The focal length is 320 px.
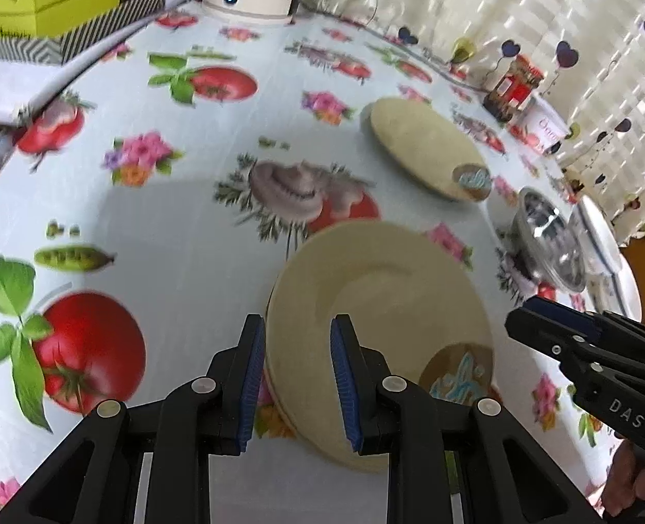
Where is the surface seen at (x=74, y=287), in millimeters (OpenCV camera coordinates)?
(-134, 16, 134)

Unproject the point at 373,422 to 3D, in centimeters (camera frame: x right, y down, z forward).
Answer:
(1.4, 4.0, 7.2)

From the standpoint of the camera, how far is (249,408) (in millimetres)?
78

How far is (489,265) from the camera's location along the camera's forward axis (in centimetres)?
26.1

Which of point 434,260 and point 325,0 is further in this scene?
point 325,0

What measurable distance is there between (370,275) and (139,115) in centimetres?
21.2

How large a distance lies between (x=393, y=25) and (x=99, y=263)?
642mm

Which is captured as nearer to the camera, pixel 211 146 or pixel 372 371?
pixel 372 371

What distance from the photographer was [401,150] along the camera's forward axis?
0.29 metres

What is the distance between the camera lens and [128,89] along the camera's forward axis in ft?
0.69

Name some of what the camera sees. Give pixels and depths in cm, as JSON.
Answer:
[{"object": "tablecloth", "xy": [173, 217], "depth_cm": 17.5}]

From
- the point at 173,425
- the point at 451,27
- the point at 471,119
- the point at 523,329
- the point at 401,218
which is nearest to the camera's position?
the point at 173,425

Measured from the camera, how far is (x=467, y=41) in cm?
48.3

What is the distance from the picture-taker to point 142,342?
5.44 inches

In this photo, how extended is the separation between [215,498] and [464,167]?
13.80 inches

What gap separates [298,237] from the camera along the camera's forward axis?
20.1 centimetres

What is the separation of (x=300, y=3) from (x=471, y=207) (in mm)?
491

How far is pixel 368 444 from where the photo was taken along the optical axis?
0.226ft
